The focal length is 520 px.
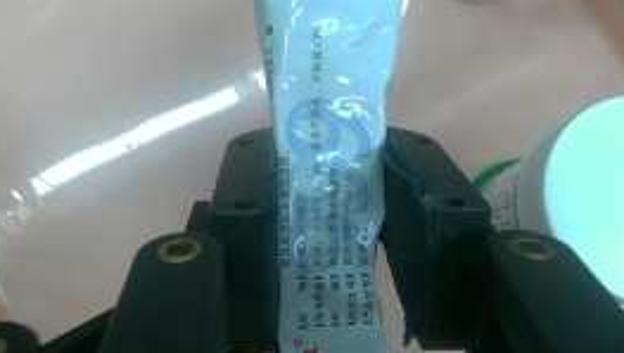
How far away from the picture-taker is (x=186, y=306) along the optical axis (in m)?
0.07

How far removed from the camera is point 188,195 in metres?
0.15

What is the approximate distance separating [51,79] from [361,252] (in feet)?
0.37

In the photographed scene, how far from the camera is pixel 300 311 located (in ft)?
0.30

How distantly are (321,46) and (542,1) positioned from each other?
106mm

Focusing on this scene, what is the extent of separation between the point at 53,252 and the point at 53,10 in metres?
0.07

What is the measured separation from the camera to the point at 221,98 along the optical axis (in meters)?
0.15

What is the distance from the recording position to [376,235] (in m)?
0.10

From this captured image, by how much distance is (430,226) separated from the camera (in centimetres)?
8.0

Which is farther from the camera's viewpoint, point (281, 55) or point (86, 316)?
point (86, 316)

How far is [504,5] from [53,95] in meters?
0.14

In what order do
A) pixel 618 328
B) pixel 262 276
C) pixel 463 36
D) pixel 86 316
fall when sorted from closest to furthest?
pixel 618 328 < pixel 262 276 < pixel 86 316 < pixel 463 36

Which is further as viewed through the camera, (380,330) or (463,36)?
(463,36)

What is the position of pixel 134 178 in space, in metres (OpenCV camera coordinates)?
(-0.052, 0.001, 0.149)

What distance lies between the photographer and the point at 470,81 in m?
0.16

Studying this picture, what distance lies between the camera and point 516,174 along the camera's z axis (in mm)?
111

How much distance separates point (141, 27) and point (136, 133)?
3.4cm

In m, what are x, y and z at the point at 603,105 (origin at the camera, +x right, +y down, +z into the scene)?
(0.057, -0.014, 0.102)

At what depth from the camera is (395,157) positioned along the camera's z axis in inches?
3.73

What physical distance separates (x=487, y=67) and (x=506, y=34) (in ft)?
0.04

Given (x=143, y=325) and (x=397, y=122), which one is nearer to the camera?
(x=143, y=325)

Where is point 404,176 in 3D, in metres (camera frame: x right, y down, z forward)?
(0.016, 0.000, 0.089)

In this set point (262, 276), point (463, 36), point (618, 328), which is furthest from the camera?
point (463, 36)
